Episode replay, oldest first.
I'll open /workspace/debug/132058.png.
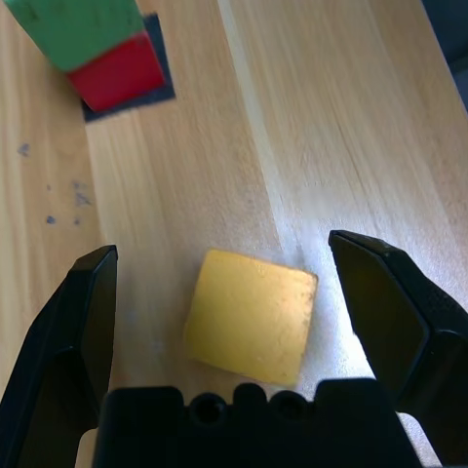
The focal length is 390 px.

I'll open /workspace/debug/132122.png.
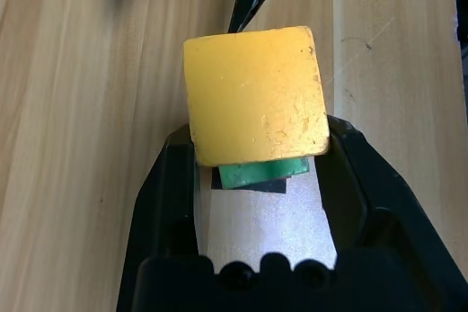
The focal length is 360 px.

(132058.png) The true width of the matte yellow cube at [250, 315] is 40 mm.
